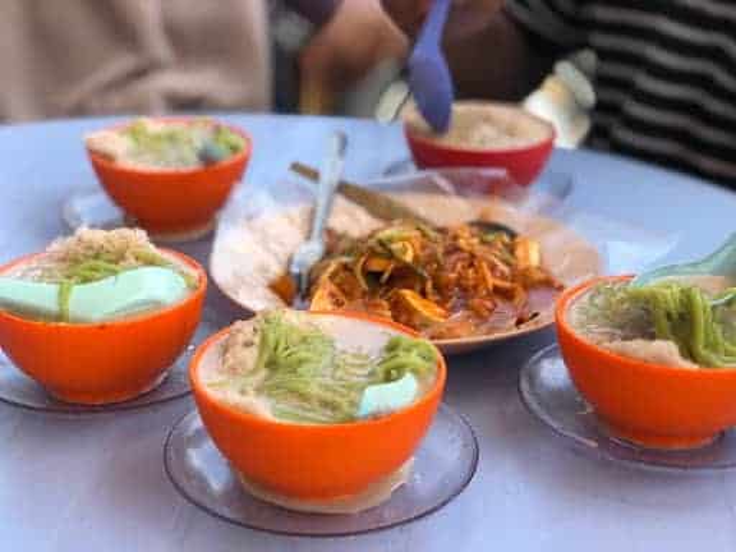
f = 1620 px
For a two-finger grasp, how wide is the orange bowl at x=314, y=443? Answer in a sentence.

Side to side, the width of the orange bowl at x=314, y=443 is about 3.9 inches.

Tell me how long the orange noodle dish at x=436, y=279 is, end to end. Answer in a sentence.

In the real world, the longest dimension of the orange noodle dish at x=436, y=279 is about 6.7 inches.

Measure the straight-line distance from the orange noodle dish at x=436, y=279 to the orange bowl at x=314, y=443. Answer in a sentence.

The 3D distance between the orange noodle dish at x=436, y=279 and the orange bowl at x=314, y=443 comes to 9.2 inches.

